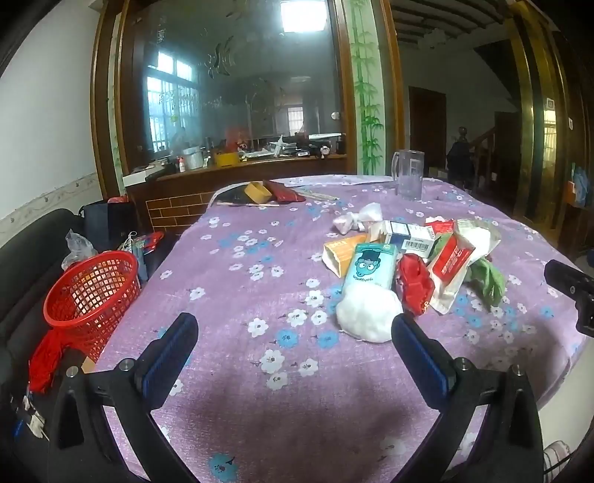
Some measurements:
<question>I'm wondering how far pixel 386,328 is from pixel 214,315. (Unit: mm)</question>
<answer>191 mm</answer>
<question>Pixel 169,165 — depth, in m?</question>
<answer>1.002 m</answer>
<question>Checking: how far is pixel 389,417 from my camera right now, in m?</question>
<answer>0.132 m</answer>
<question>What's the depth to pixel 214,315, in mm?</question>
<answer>253 mm</answer>
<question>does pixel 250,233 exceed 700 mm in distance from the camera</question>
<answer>no</answer>
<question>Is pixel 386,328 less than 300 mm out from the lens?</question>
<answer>yes</answer>
